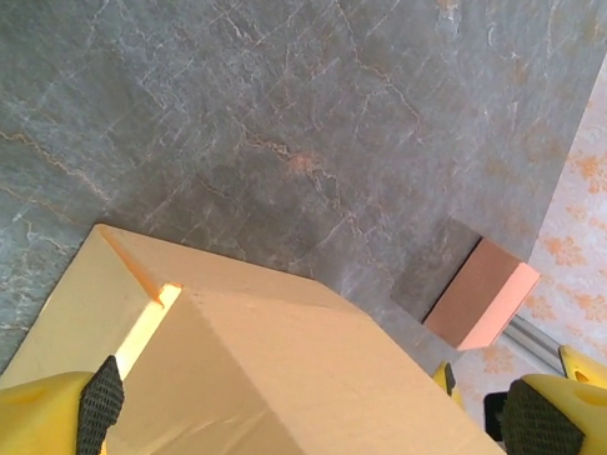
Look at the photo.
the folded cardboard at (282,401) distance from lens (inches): 4.8
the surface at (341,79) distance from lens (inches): 8.0
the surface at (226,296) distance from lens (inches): 6.2
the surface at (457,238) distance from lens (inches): 16.5
